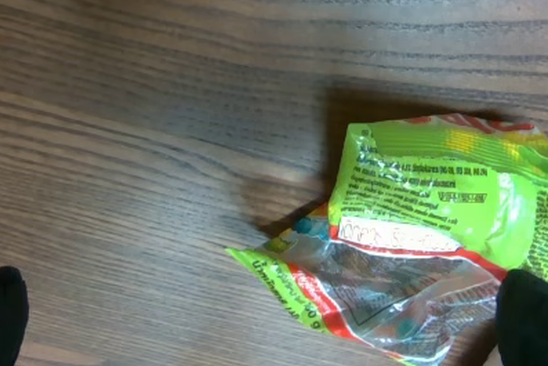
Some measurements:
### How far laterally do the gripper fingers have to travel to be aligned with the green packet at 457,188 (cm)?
right 7.3

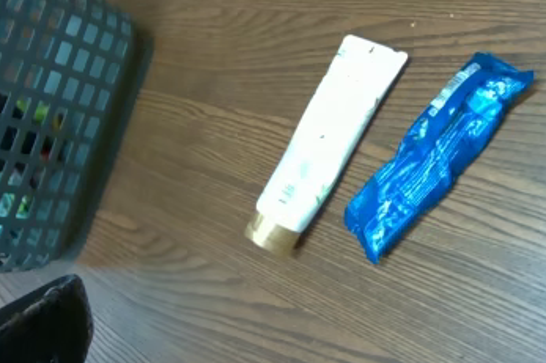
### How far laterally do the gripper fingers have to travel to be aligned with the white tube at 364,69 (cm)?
right 2.6

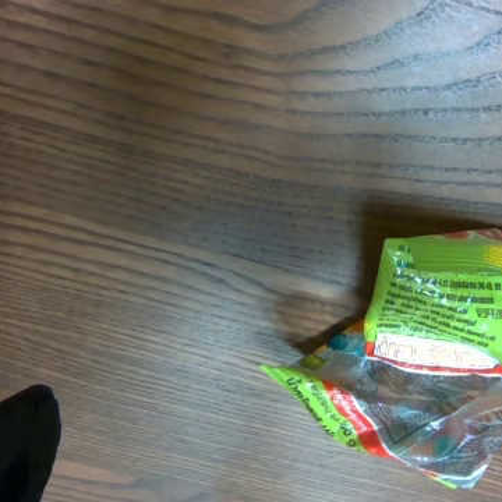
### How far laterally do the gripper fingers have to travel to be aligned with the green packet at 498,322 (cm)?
right 7.5

